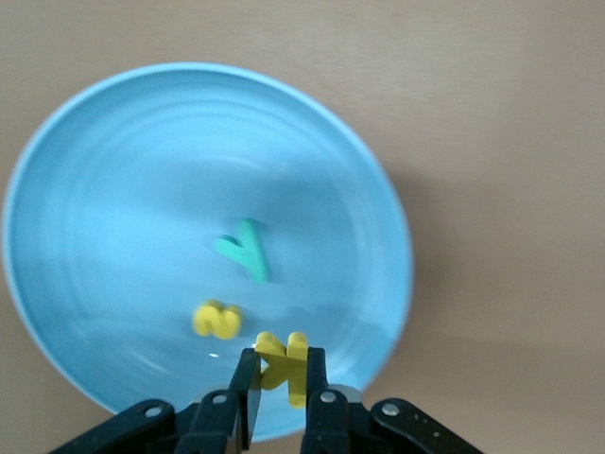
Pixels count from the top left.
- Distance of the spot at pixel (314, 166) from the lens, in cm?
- The spot at pixel (314, 166) sits about 18.0 centimetres away.
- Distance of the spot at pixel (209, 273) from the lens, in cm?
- The spot at pixel (209, 273) sits about 20.0 centimetres away.
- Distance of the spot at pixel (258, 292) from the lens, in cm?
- The spot at pixel (258, 292) sits about 20.2 centimetres away.
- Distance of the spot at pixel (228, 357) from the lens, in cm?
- The spot at pixel (228, 357) sits about 21.2 centimetres away.
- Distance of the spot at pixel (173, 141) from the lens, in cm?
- The spot at pixel (173, 141) sits about 18.0 centimetres away.
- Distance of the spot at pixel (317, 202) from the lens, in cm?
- The spot at pixel (317, 202) sits about 18.6 centimetres away.
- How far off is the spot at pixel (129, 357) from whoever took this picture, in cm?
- Estimated at 21.0 centimetres.
